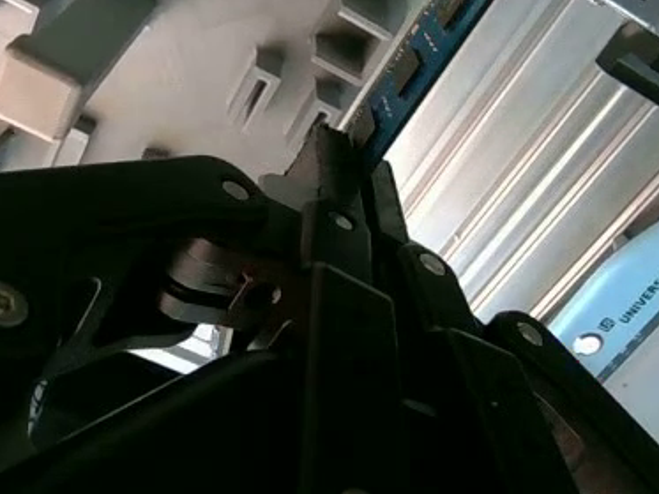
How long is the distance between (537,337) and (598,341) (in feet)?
1.137

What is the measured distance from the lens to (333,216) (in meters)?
0.125

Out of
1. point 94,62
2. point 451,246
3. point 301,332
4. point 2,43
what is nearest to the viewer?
point 301,332

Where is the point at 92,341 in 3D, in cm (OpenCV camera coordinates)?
(-3.4, 1.4, 10.0)

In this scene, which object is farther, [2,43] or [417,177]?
[417,177]

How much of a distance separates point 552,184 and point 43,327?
38.6 cm

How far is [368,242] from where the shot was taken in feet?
0.405

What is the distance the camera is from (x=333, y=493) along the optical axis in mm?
69

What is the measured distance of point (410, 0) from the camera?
360 mm

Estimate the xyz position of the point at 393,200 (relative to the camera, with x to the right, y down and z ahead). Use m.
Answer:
(0.013, -0.010, 0.150)

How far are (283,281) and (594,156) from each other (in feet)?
1.136

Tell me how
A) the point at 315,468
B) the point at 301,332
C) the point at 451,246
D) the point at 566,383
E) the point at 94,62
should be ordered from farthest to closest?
the point at 451,246 > the point at 94,62 > the point at 566,383 > the point at 301,332 > the point at 315,468

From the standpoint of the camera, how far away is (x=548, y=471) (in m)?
0.086

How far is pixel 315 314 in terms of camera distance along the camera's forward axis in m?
0.094

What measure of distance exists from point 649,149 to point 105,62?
0.308 meters

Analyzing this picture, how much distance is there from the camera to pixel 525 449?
3.45 inches

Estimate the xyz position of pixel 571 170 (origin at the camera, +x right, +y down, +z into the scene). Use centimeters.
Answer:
(14.2, -4.5, 41.8)

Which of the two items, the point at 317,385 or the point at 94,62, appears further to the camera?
the point at 94,62

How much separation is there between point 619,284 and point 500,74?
0.145m

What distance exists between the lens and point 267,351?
0.093 metres

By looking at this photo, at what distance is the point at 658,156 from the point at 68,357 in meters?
0.397

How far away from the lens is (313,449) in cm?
7.3

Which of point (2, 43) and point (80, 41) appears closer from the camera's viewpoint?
point (80, 41)
